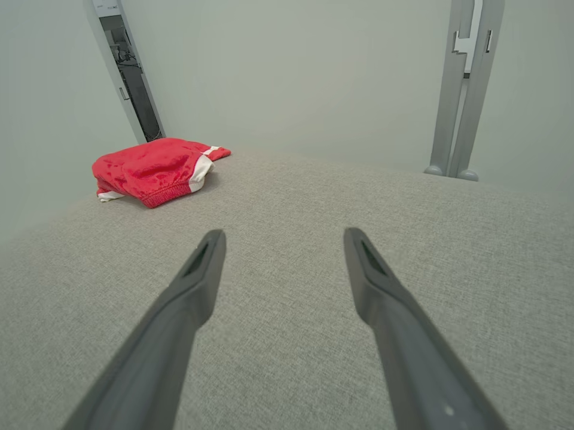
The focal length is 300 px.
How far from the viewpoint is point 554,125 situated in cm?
51.8

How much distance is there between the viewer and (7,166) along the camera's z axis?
0.667 metres

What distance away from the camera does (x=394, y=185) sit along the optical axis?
1.197 feet

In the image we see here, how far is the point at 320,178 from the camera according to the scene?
1.312 ft

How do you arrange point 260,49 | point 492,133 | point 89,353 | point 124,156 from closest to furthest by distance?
point 89,353
point 124,156
point 492,133
point 260,49

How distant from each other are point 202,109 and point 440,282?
94.7 centimetres

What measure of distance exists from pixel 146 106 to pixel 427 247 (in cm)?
117.1

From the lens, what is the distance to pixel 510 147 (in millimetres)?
573

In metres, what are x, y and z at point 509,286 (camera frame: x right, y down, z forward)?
(0.158, 0.051, 0.213)

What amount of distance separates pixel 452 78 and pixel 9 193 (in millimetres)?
1033

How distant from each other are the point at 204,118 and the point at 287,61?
15.52 inches

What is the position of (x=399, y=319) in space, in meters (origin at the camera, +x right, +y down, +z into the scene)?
(0.027, 0.025, 0.073)

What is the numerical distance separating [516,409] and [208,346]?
18.2 centimetres

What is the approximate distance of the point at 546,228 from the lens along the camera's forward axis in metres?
0.264

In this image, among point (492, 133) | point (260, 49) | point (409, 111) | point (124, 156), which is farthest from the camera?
point (260, 49)

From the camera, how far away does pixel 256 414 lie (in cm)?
16.9

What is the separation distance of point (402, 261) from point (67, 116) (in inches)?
35.23

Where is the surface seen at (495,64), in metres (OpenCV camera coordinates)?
(0.367, -0.266, 0.522)

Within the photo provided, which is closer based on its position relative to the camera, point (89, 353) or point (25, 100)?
point (89, 353)

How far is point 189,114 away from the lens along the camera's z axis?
1034mm

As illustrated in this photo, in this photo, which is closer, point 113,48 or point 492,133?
point 492,133

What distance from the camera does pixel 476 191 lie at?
33.3cm

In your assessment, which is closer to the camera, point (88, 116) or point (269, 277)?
point (269, 277)
